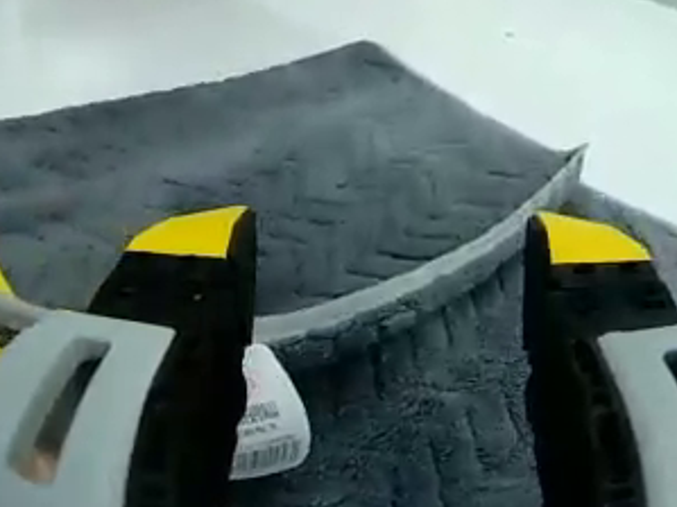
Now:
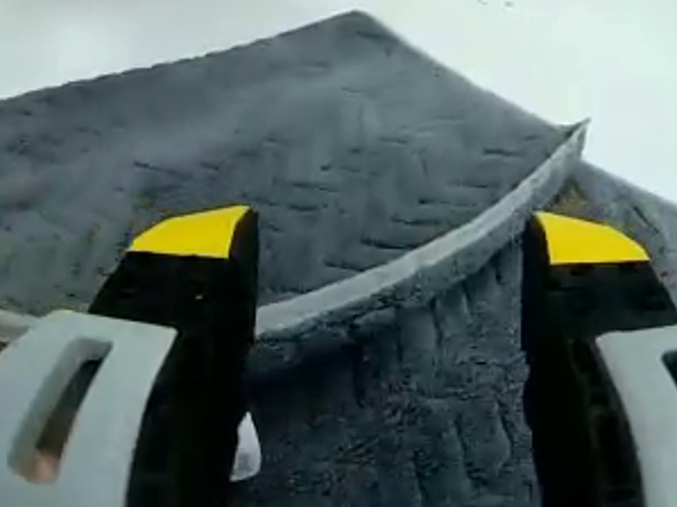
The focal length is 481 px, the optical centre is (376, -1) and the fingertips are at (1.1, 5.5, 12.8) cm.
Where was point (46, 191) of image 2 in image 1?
[77, 205]
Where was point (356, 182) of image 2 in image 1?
[371, 199]
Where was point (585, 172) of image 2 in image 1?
[583, 194]
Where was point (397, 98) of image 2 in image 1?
[405, 123]
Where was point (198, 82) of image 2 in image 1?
[217, 104]
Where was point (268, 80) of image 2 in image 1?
[285, 105]
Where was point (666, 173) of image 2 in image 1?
[660, 194]
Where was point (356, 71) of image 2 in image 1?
[366, 97]
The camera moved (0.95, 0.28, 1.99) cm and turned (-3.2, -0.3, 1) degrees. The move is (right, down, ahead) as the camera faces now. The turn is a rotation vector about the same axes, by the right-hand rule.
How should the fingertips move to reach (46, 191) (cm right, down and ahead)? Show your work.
In image 1: (77, 205)
Lens distortion: too large to triangulate
Estimated depth ≈ 16.6 cm
Right of the camera ≈ -14.9 cm
Down from the camera ≈ 8.6 cm
Offset = (right, down, depth) - fingertips = (-14.9, 8.6, 16.6) - (1.1, 5.5, 12.8) = (-16.0, 3.1, 3.8) cm
Between the fingers? no
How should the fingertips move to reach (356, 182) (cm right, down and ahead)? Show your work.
In image 1: (371, 199)
Lens distortion: small
Corrected for the turn = (371, 199) rotated by (3.2, 0.3, -1) degrees = (377, 168)
Parallax in x = 377 - 356 = 21 px
Pixels from centre = 377 - 376 = 1 px
Depth = (focal length * move right - pixels from centre * move ahead) / parallax = (481 * 0.95 - 1 * 1.99) / 21 = (456.95 - 1.99) / 21 = 454.96 / 21 = 21.7 cm
Right of the camera ≈ -0.9 cm
Down from the camera ≈ 8.7 cm
Offset = (right, down, depth) - fingertips = (-0.9, 8.7, 21.7) - (1.1, 5.5, 12.8) = (-2.0, 3.2, 8.9) cm
Between the fingers? no
